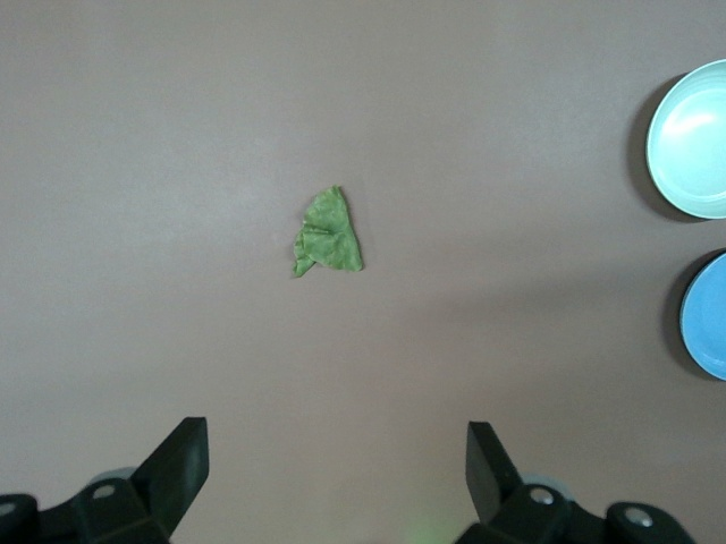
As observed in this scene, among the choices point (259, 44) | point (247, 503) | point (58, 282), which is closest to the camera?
point (259, 44)

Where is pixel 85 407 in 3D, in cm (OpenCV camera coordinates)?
(-41.3, 19.2, 64.1)

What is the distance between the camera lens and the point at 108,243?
602 mm

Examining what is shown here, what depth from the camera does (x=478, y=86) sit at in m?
0.572

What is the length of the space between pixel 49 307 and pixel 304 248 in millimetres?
375

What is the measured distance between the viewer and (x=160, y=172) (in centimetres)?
58.8

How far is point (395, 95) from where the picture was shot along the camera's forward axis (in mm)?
573

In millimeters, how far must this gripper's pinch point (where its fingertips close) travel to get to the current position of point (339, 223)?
442

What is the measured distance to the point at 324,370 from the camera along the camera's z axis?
634 millimetres

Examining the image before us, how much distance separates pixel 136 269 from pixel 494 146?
51.7 centimetres

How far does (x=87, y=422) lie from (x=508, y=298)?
640 millimetres

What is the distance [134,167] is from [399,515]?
0.635 metres

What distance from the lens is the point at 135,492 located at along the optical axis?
10.7 cm

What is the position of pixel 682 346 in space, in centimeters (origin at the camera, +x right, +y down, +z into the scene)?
(45.6, 10.0, 63.0)

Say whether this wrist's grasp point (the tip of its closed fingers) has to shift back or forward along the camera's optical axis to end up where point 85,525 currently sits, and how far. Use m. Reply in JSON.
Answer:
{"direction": "back", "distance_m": 0.071}

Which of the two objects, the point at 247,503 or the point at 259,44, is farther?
the point at 247,503

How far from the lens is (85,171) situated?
587 millimetres

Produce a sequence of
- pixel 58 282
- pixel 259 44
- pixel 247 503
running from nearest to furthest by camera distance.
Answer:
pixel 259 44 → pixel 58 282 → pixel 247 503

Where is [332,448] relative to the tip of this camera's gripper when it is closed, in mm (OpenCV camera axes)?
(-40, 193, 489)

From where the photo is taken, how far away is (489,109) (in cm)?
57.6

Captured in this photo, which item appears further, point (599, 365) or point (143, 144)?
point (599, 365)

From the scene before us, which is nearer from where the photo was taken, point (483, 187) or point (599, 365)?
point (483, 187)

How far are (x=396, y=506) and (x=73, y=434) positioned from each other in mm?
496

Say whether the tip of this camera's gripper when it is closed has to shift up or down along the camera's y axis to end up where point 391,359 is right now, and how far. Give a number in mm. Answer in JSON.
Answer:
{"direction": "down", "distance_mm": 57}

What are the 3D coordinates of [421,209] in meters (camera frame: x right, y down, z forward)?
(0.074, -0.092, 0.598)

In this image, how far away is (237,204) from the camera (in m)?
0.596

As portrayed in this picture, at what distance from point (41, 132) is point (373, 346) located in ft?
1.743
